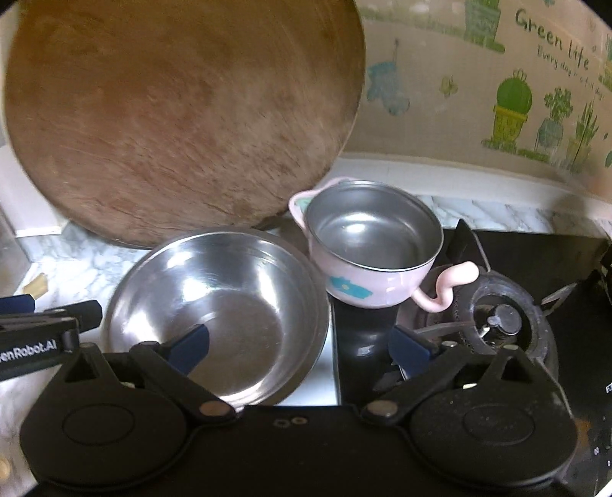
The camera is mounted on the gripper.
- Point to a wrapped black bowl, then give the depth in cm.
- I can't spot any wrapped black bowl.
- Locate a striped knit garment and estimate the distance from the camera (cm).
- I don't see the striped knit garment anywhere in the frame.
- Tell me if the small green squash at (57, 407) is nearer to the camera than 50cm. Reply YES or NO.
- I don't see any small green squash in this image.
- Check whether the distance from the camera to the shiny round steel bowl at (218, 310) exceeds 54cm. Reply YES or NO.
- NO.
